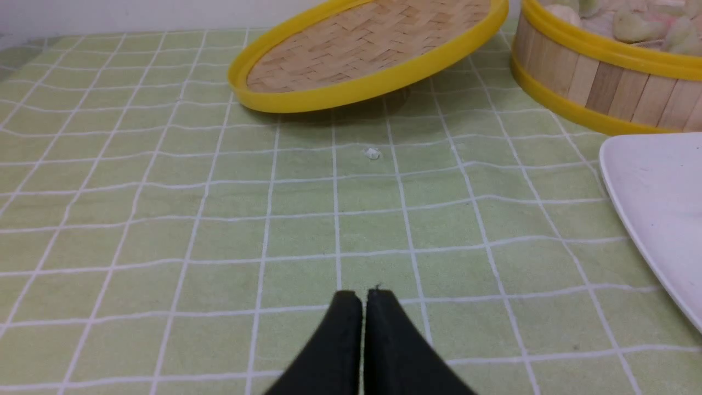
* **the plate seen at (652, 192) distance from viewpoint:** 13.4 inches
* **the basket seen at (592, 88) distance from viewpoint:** 15.6 inches
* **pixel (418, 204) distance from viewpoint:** 13.8 inches
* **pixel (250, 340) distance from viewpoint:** 10.7 inches
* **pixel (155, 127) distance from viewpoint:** 17.4 inches
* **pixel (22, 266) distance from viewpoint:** 12.5 inches
